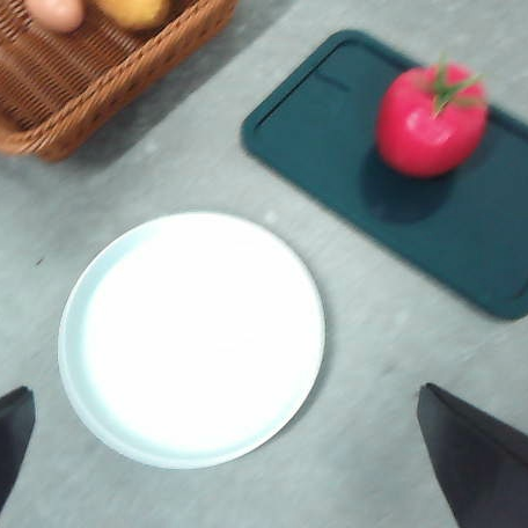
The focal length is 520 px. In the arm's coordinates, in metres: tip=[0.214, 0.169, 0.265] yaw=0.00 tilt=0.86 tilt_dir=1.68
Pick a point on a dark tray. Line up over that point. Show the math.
Dark tray: at (496, 228)
Going straight down, the gripper lands at: (272, 495)
Gap right in the picture: about 0.175 m
Gap up in the picture: about 0.185 m
Picture right, in the arm's axes = (cos(yaw), sin(yaw)) = (cos(0.00), sin(0.00)) = (1.000, 0.000)
Picture up, in the arm's axes = (-sin(yaw), cos(yaw)) = (0.000, 1.000)
Move = gap right * picture right + gap up * picture up = 0.175 * (1.000, 0.000) + 0.185 * (0.000, 1.000) = (0.175, 0.185) m
Goal = tip + move = (0.214, 0.169) + (0.175, 0.185) = (0.389, 0.354) m
Length of the move = sqrt(0.175^2 + 0.185^2) = 0.255 m
Lined up already (within 0.02 m)? 0.255 >= 0.02, so no
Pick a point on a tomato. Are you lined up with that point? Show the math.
Tomato: at (431, 124)
Going straight down, the gripper lands at: (272, 495)
Gap right in the picture: about 0.121 m
Gap up in the picture: about 0.230 m
Picture right, in the arm's axes = (cos(yaw), sin(yaw)) = (cos(0.00), sin(0.00)) = (1.000, 0.000)
Picture up, in the arm's axes = (-sin(yaw), cos(yaw)) = (0.000, 1.000)
Move = gap right * picture right + gap up * picture up = 0.121 * (1.000, 0.000) + 0.230 * (0.000, 1.000) = (0.121, 0.230) m
Goal = tip + move = (0.214, 0.169) + (0.121, 0.230) = (0.335, 0.399) m
Length of the move = sqrt(0.121^2 + 0.230^2) = 0.260 m
Lined up (within 0.02 m)? 0.260 >= 0.02, so no
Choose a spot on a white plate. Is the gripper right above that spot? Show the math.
White plate: at (191, 329)
Going straight down, the gripper lands at: (272, 495)
Gap right in the picture: about -0.055 m
Gap up in the picture: about 0.112 m
Picture right, in the arm's axes = (cos(yaw), sin(yaw)) = (cos(0.00), sin(0.00)) = (1.000, 0.000)
Picture up, in the arm's axes = (-sin(yaw), cos(yaw)) = (0.000, 1.000)
Move = gap right * picture right + gap up * picture up = -0.055 * (1.000, 0.000) + 0.112 * (0.000, 1.000) = (-0.055, 0.112) m
Goal = tip + move = (0.214, 0.169) + (-0.055, 0.112) = (0.159, 0.281) m
Length of the move = sqrt((-0.055)^2 + 0.112^2) = 0.125 m
Lined up (within 0.02 m)? 0.125 >= 0.02, so no
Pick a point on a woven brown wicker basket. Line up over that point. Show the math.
Woven brown wicker basket: at (33, 89)
Going straight down, the gripper lands at: (272, 495)
Gap right in the picture: about -0.203 m
Gap up in the picture: about 0.338 m
Picture right, in the arm's axes = (cos(yaw), sin(yaw)) = (cos(0.00), sin(0.00)) = (1.000, 0.000)
Picture up, in the arm's axes = (-sin(yaw), cos(yaw)) = (0.000, 1.000)
Move = gap right * picture right + gap up * picture up = -0.203 * (1.000, 0.000) + 0.338 * (0.000, 1.000) = (-0.203, 0.338) m
Goal = tip + move = (0.214, 0.169) + (-0.203, 0.338) = (0.011, 0.507) m
Length of the move = sqrt((-0.203)^2 + 0.338^2) = 0.394 m
Lined up already (within 0.02 m)? 0.394 >= 0.02, so no
